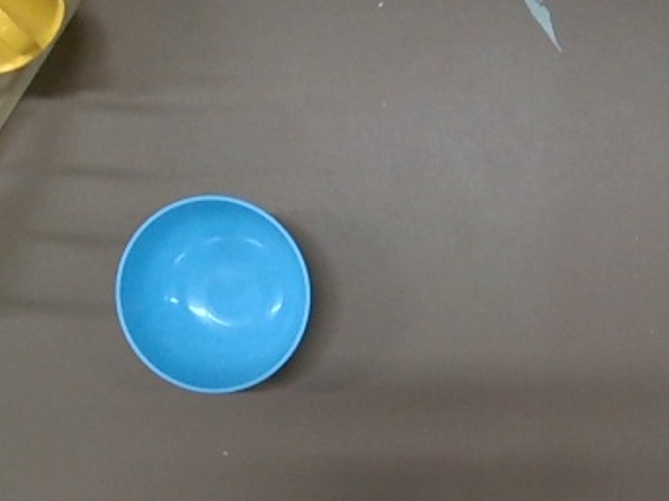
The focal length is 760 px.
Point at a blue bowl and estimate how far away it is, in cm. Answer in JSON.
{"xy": [211, 287], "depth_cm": 55.5}
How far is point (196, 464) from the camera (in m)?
0.574
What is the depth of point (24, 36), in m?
0.485
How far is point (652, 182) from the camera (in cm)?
54.4
